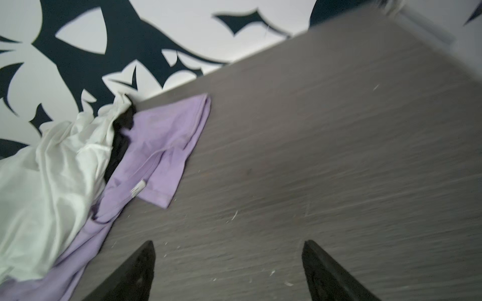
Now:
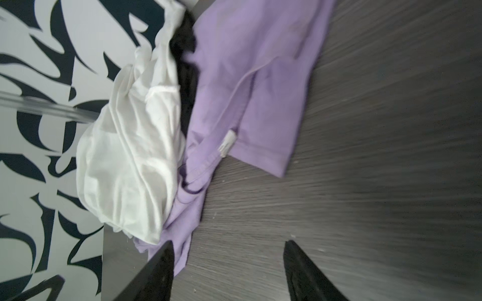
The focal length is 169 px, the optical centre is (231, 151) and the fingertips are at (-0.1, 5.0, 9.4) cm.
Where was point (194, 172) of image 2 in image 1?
[107, 207]
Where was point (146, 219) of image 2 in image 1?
[42, 249]
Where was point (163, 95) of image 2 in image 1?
[97, 151]
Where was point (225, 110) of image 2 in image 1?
[140, 168]
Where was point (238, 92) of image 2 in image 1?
[151, 159]
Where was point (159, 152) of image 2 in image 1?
[79, 189]
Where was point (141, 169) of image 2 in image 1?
[57, 201]
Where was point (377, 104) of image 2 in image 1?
[209, 174]
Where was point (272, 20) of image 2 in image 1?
[175, 130]
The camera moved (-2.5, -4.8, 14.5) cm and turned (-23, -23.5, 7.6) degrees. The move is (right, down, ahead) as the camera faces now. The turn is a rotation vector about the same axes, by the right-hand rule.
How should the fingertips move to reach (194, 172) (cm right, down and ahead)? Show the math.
Match in image 1: (107, 207)
Lens distortion: small, but non-square pixels can throw off triangulation
Estimated depth: about 20.3 cm
Right of the camera: about -4.3 cm
Down from the camera: about 2.3 cm
From the fingertips = (right, down, depth) - fingertips = (-4.3, 2.3, 20.3) - (-0.1, 5.0, 9.4) = (-4.2, -2.7, 10.9) cm
Would the fingertips close on that exact spot? no
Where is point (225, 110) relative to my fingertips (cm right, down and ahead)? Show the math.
Match in image 1: (140, 168)
Lens distortion: small, but non-square pixels can throw off triangulation
Estimated depth: about 17.4 cm
Right of the camera: about -0.6 cm
Down from the camera: about -4.0 cm
From the fingertips = (right, down, depth) - fingertips = (-0.6, -4.0, 17.4) - (-0.1, 5.0, 9.4) = (-0.5, -9.0, 8.0) cm
Would the fingertips close on that exact spot? no
